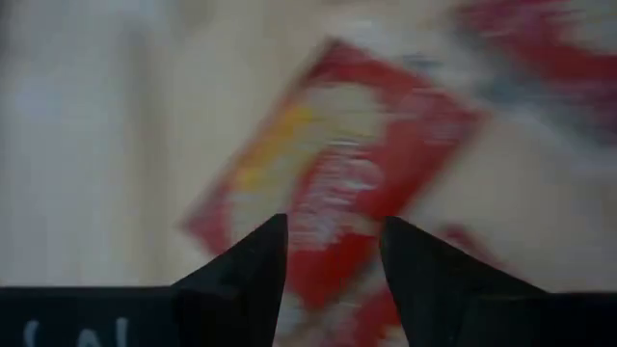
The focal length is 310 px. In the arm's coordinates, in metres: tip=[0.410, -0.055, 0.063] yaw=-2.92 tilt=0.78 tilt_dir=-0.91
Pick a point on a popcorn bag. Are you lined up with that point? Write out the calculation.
Popcorn bag: at (361, 136)
Going straight down, the gripper lands at: (379, 250)
Error right in the picture: about -0.005 m
Error up in the picture: about 0.068 m
Picture right, in the arm's axes = (cos(yaw), sin(yaw)) = (cos(-2.92), sin(-2.92)) = (-0.976, -0.220)
Picture up, in the arm's axes = (-sin(yaw), cos(yaw)) = (0.220, -0.976)
Move = error right * picture right + error up * picture up = -0.005 * (-0.976, -0.220) + 0.068 * (0.220, -0.976) = (0.020, -0.065) m
Goal = tip + move = (0.410, -0.055) + (0.020, -0.065) = (0.430, -0.120) m
Length of the move = sqrt(0.020^2 + (-0.065)^2) = 0.068 m
Lined up (within 0.02 m)? 0.068 >= 0.02, so no
